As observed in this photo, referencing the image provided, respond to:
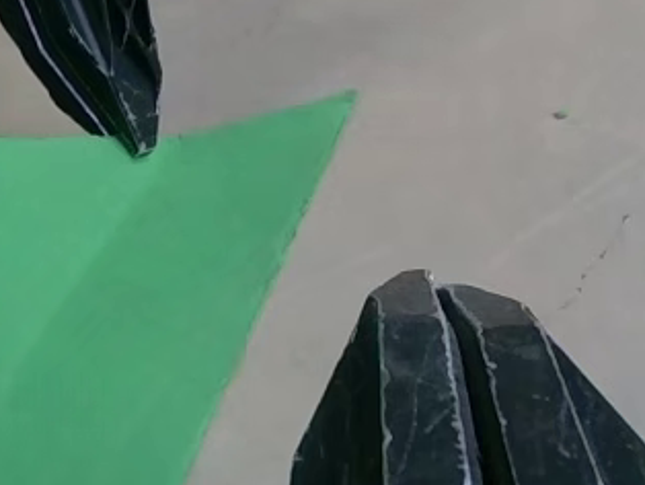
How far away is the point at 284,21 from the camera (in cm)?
22.4

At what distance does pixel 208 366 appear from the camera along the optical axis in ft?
0.529

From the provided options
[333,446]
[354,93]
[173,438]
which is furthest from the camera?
[354,93]

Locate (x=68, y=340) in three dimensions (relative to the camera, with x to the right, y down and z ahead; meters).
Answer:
(-0.050, 0.019, 0.163)

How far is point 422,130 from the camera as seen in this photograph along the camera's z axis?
0.194 meters

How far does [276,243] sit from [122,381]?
0.141 ft

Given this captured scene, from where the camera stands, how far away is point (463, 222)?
176 mm

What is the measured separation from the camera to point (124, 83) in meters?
0.188

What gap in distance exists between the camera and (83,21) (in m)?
0.178

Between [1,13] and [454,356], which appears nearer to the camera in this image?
[454,356]

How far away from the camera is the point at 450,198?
0.180m

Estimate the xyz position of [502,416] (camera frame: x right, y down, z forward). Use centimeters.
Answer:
(1.5, 1.5, 6.8)

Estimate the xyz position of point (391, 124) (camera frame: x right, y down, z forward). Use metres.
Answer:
(0.017, -0.029, 0.195)

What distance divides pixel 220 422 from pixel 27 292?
0.160 ft

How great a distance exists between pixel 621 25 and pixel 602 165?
51 millimetres

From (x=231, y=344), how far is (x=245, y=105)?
6.8 cm

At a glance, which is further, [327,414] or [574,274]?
[574,274]

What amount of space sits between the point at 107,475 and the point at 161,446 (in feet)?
0.033

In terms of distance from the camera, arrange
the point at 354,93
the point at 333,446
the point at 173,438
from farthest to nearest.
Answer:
the point at 354,93 > the point at 173,438 > the point at 333,446

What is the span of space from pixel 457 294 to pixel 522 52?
0.456 ft

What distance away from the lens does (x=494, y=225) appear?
0.175 metres

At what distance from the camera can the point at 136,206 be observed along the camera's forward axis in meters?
0.189
